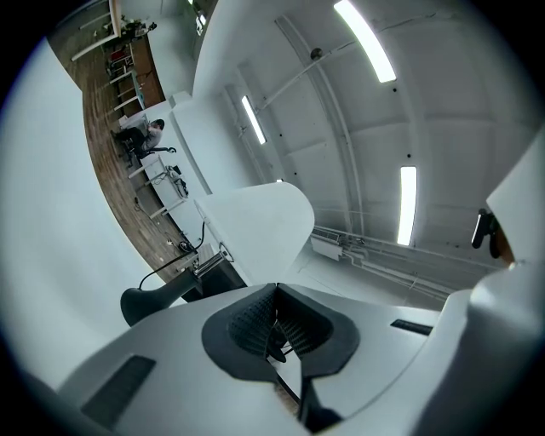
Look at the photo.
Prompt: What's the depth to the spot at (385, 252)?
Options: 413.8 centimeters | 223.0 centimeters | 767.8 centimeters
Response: 223.0 centimeters

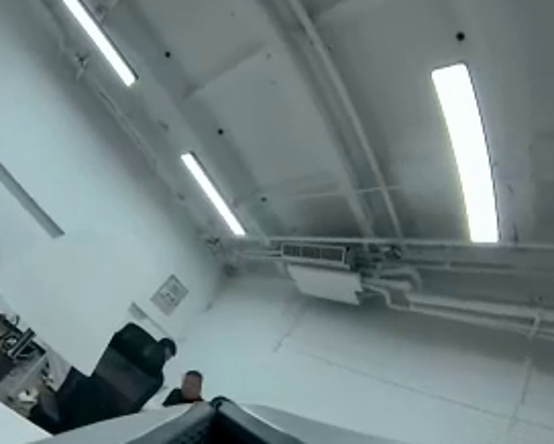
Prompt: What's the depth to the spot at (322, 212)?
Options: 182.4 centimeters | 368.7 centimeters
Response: 368.7 centimeters

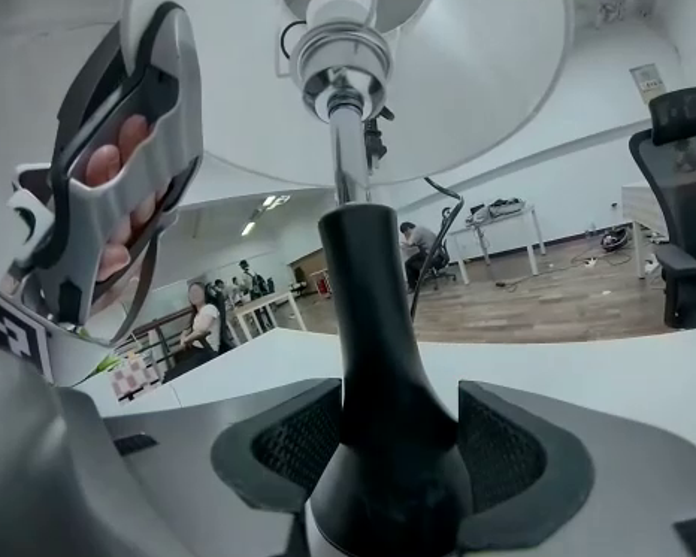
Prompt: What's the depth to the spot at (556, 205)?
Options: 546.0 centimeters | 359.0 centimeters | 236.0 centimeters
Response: 236.0 centimeters

